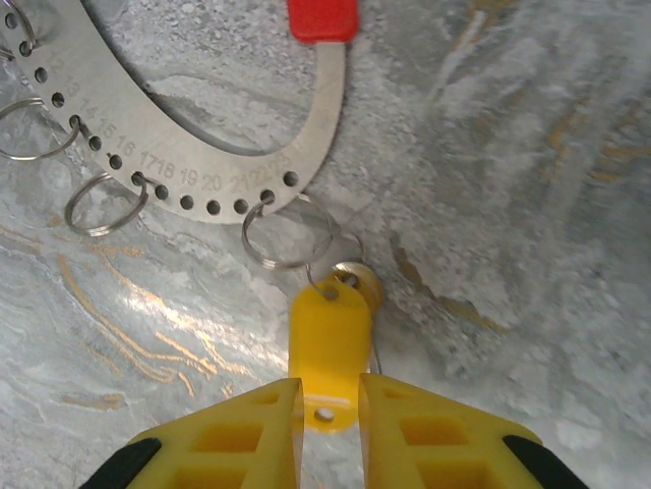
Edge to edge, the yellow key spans 2.3 cm.
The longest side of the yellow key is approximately 5.0 cm.
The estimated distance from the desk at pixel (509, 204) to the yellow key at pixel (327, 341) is 5.9 cm.
